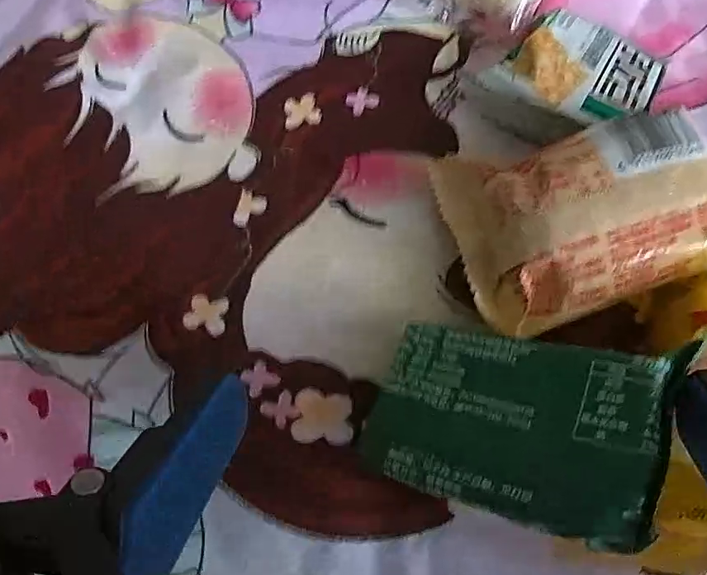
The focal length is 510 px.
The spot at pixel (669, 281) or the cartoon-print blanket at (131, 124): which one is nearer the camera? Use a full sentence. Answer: Of the spot at pixel (669, 281) and the cartoon-print blanket at (131, 124), the camera is closer to the spot at pixel (669, 281).
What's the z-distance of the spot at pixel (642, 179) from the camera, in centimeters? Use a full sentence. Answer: The distance from the camera to the spot at pixel (642, 179) is 11.9 cm.
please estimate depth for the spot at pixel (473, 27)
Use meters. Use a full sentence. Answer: The spot at pixel (473, 27) appears at a camera distance of 0.177 m.
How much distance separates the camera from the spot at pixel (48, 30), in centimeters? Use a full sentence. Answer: The spot at pixel (48, 30) is at a depth of 17.5 cm.
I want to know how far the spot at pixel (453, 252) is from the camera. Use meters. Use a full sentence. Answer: The z-distance from the camera to the spot at pixel (453, 252) is 0.154 m.
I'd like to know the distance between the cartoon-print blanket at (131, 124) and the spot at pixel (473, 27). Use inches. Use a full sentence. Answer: The straight-line distance between the cartoon-print blanket at (131, 124) and the spot at pixel (473, 27) is 5.3 in.
